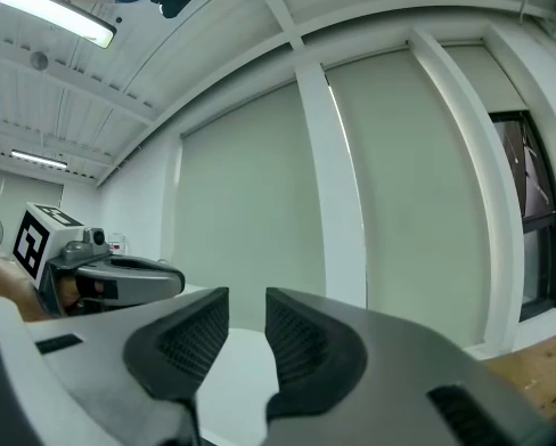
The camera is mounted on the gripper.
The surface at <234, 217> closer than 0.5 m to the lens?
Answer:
No
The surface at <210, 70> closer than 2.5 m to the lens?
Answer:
Yes
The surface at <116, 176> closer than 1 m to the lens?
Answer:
No
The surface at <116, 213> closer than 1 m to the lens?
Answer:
No
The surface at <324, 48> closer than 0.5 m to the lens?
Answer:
No
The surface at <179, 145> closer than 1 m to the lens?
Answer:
No
